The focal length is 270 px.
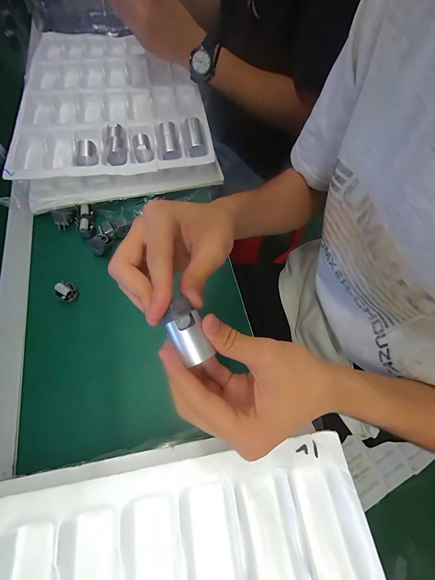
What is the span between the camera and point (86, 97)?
49.7cm

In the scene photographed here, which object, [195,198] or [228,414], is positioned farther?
[195,198]

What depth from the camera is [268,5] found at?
17.72 inches

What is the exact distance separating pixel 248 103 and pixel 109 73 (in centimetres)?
28.5

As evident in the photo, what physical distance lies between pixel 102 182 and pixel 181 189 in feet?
0.410

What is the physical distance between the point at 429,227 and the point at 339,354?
0.233m

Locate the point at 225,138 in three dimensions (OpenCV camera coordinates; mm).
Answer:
(16, -320, 567)

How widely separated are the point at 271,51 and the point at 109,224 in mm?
419

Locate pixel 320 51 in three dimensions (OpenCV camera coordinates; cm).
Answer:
(16.9, -39.1, 43.8)

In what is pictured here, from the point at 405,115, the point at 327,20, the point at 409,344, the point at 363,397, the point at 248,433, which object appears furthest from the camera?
the point at 327,20

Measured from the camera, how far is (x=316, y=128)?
1.079 ft

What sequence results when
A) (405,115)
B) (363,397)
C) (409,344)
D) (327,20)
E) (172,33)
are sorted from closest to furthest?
(363,397) → (405,115) → (409,344) → (327,20) → (172,33)

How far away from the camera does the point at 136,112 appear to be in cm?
48.7

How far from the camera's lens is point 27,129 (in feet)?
1.434

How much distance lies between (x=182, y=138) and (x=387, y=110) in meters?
0.318

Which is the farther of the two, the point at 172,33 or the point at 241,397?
the point at 172,33

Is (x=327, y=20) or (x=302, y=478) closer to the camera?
(x=302, y=478)

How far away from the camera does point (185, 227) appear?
0.219 m

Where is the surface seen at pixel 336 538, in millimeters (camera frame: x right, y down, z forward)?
(93, 195, 210)

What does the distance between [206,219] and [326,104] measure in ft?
0.721

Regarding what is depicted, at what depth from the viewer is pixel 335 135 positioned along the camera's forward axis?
0.312 m

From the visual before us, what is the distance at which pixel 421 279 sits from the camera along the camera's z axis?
23.8 centimetres

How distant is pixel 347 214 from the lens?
0.315m
